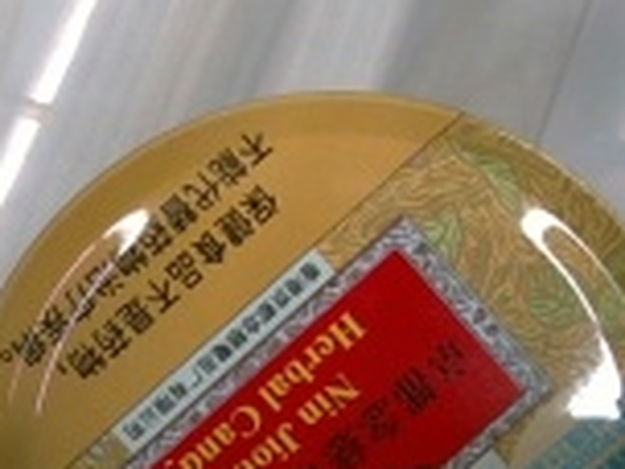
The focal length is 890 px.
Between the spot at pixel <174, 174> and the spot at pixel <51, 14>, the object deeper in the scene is the spot at pixel <51, 14>.
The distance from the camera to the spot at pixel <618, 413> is 78 millimetres.
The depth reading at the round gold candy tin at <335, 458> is 76 millimetres.
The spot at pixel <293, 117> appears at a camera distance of 79 millimetres.
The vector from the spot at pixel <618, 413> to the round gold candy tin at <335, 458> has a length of 25 millimetres.
